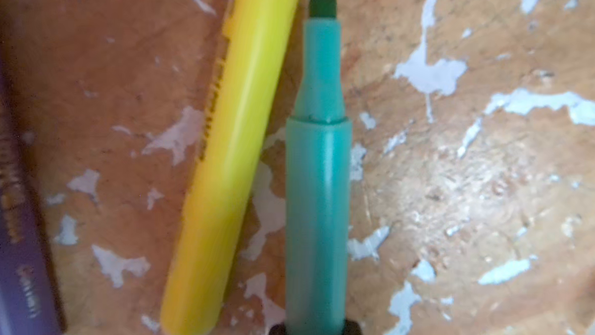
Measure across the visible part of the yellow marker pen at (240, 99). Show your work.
Actual size ≈ 1.4 cm
Opposite edges: (210, 93), (271, 107)
Size in pixels = √((271 - 210)² + (107 - 93)²) = 63 px
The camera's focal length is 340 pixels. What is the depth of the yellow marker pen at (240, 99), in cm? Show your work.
Distance from the camera = focal length · actual size / size in pixels = 340 · 1.4 / 63 = 7.6 cm
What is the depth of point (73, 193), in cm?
9.7
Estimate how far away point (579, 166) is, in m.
0.091
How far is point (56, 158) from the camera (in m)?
0.095
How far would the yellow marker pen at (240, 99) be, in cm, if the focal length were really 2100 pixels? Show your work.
Distance from the camera = focal length · actual size / size in pixels = 2100 · 1.4 / 63 = 46.7 cm
